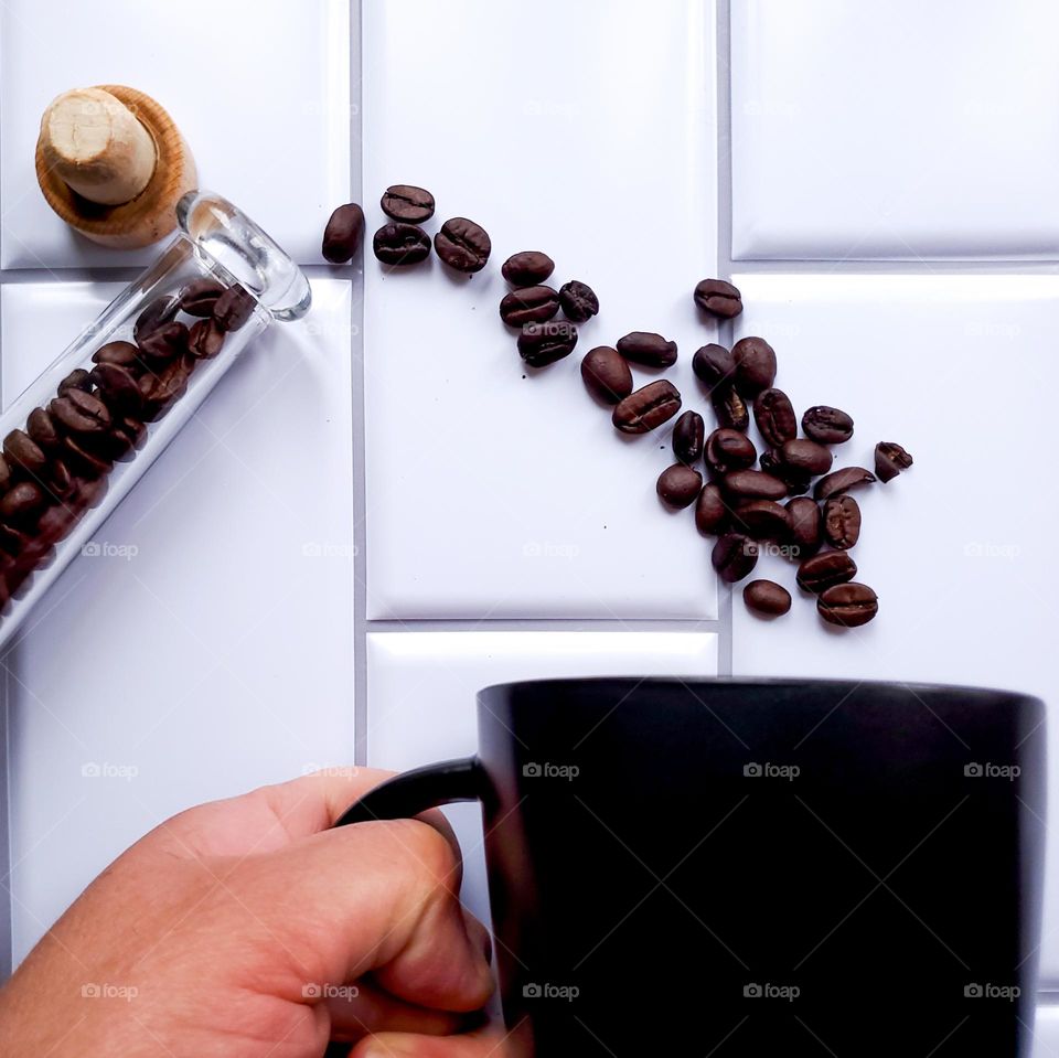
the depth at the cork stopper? 26.7 centimeters
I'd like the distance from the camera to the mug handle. 23.5 centimeters
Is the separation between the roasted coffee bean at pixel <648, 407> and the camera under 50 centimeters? Yes
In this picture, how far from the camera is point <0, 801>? 28.6 centimeters
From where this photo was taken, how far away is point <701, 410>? 29.0 centimeters
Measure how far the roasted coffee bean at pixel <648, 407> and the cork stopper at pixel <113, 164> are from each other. 10.7 centimeters
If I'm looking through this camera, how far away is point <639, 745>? 20.6 centimeters
